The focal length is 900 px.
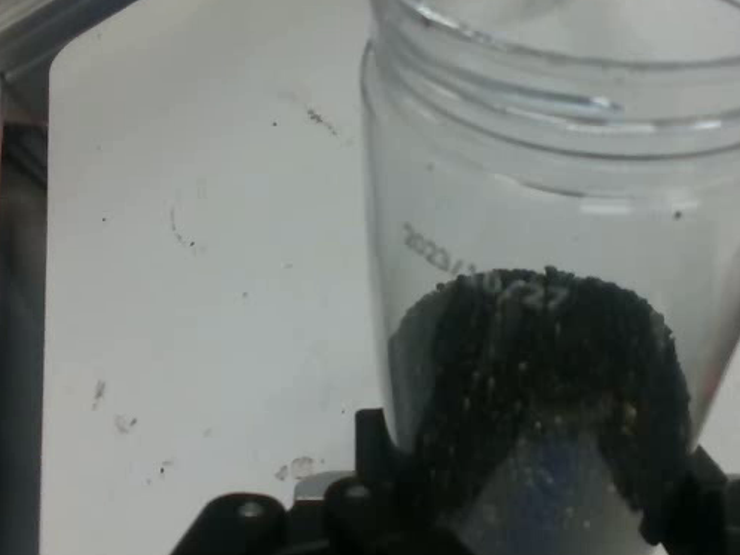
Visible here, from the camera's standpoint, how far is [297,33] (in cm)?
65.7

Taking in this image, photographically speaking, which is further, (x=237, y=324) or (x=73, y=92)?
(x=73, y=92)

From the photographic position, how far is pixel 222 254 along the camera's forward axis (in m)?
0.551

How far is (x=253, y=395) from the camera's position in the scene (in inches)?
18.66

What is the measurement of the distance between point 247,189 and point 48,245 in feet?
0.543

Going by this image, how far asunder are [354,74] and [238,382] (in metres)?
0.230

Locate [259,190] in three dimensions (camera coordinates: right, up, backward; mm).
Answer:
(-70, 55, -571)

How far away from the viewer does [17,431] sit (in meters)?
0.824

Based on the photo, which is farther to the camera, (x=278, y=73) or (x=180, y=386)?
(x=278, y=73)

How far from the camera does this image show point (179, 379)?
0.506 metres

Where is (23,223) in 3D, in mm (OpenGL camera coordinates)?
(-408, 64, -1062)

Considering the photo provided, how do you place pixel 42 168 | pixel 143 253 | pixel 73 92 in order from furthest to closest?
1. pixel 42 168
2. pixel 73 92
3. pixel 143 253

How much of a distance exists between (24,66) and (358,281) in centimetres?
69.8

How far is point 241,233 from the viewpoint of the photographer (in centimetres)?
55.5

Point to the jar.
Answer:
(580, 248)

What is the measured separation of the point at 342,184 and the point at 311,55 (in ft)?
0.452

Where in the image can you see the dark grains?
(543, 365)

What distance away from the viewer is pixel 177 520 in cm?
44.8

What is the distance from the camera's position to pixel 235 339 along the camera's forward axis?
0.504 metres
